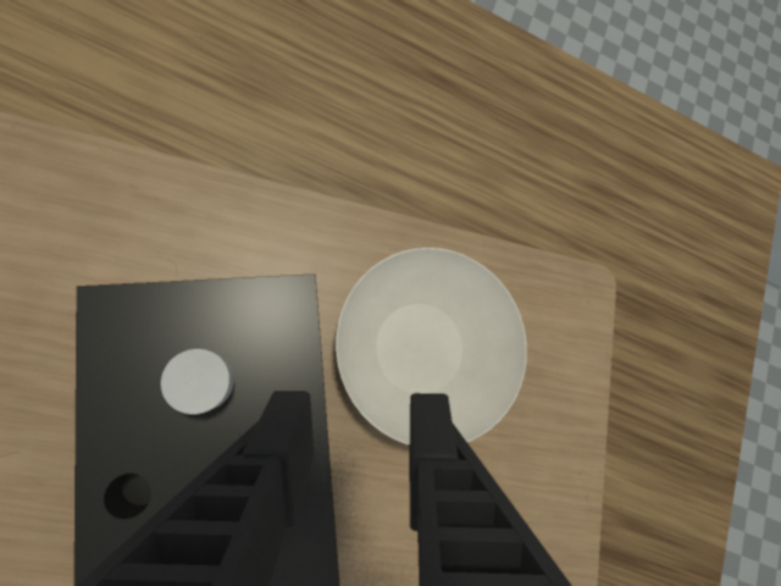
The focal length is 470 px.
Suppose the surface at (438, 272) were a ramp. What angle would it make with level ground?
~48 deg
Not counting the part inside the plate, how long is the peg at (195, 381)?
~2.5cm
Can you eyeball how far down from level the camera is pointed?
~73 deg
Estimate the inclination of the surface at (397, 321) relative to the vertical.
~90 deg
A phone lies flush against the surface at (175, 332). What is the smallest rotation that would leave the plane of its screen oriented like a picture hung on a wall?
~90 deg
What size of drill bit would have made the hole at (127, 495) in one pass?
~2.2cm
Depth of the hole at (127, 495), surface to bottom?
~2.9cm
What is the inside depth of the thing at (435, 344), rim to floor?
~3.6cm
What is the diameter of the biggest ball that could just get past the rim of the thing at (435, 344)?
~12.8cm
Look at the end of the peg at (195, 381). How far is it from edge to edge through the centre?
~3.2cm
